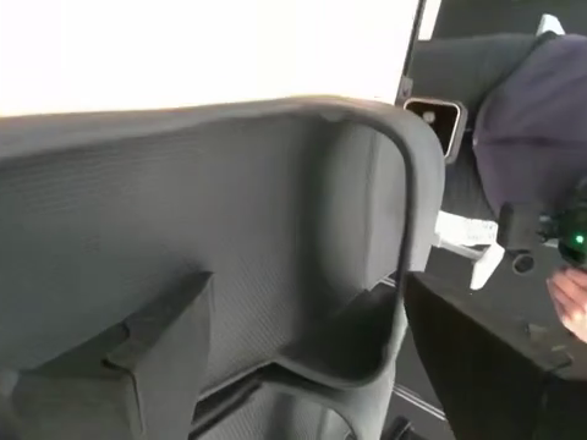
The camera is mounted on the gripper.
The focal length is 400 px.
How far is the point at column 481, row 105 from me, looking through this camera? Measure in cm. Leave out the unit.
=> 81.1
From where this photo was taken, how far away is the point at column 158, row 380? Measure in cm. Leave out the unit.
=> 6.7
Estimate the distance from the camera to the point at column 259, row 54. Measure in cm. Leave out the unit.
=> 14.1
what's the real distance the point at column 583, row 92 to the point at column 481, row 105
Measure in cm. Leave out the unit.
=> 17.1
Give an estimate of the distance between the point at column 537, row 110 and the point at column 446, row 271. Measure in cm. Leave out the unit.
=> 159.4
Of the point at column 524, row 193 and the point at column 446, row 271, which sits deeper in the scene?
=> point at column 446, row 271
how far away is the point at column 537, row 110 from the camera in this shot
Measure in cm. Leave out the unit.
=> 72.2
How far does the camera sit from the point at column 583, row 92? Measure in cm. Leave out the unit.
=> 68.5
